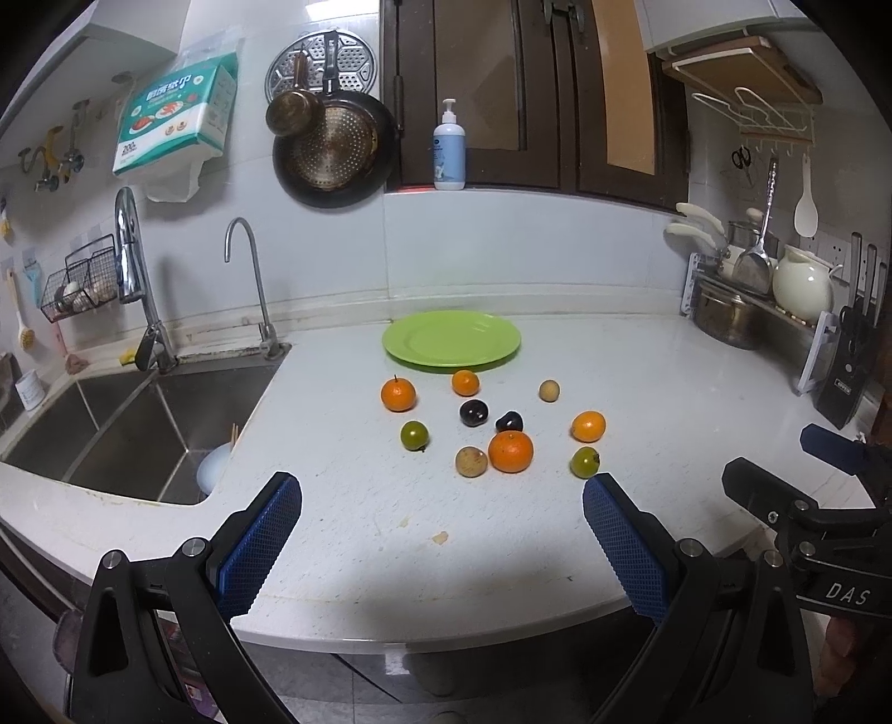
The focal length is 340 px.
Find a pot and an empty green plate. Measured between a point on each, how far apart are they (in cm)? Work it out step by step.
Pot: at (725, 319), depth ≈ 54.8 cm
Empty green plate: at (452, 339), depth ≈ 56.0 cm
Difference in the image plane ≈ 60.2 cm
Depth difference = 56.0 − 54.8 = 1.2 cm
Distance = √(difference in the image plane² + depth difference²) = √(60.2² + 1.2²) = 60.2 cm
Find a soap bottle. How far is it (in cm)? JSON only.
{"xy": [449, 147], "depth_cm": 51.5}
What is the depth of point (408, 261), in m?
0.61
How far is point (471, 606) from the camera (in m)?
0.19
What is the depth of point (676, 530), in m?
0.22
